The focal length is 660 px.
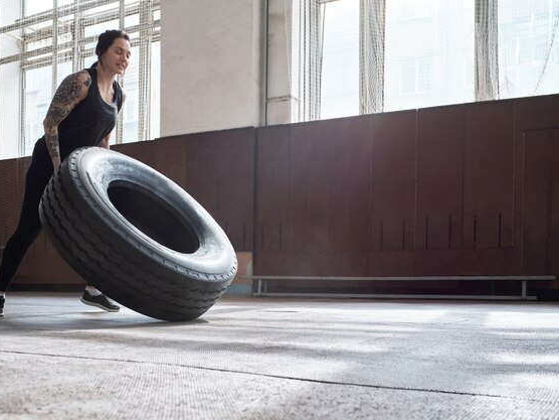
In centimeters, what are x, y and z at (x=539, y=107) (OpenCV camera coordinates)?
(202, -80, 515)

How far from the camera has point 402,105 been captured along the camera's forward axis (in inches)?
229

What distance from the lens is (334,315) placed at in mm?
3068

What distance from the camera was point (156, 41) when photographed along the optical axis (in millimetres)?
7791

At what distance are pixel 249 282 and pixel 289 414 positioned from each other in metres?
5.34

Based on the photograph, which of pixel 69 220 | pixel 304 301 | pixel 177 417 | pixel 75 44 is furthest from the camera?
pixel 75 44

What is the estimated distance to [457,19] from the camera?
223 inches

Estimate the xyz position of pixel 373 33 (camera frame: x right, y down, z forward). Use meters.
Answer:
(0.87, -1.62, 6.08)

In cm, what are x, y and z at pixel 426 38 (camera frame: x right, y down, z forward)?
(128, -148, 572)

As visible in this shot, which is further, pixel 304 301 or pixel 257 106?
pixel 257 106

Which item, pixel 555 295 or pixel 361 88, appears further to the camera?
pixel 361 88

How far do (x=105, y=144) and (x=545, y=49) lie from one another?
3.74 m

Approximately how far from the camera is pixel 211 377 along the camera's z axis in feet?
3.94

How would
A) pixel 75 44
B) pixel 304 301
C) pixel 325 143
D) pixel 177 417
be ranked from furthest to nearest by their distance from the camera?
pixel 75 44
pixel 325 143
pixel 304 301
pixel 177 417

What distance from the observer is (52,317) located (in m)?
2.82

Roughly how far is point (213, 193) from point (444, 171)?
2.28 meters

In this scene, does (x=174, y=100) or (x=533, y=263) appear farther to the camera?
(x=174, y=100)

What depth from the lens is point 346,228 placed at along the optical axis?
5758 mm

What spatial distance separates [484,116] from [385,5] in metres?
1.52

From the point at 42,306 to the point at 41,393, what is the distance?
3034 mm

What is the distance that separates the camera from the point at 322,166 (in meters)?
5.94

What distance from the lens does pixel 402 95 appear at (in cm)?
583

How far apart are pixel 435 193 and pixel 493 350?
3.83 m
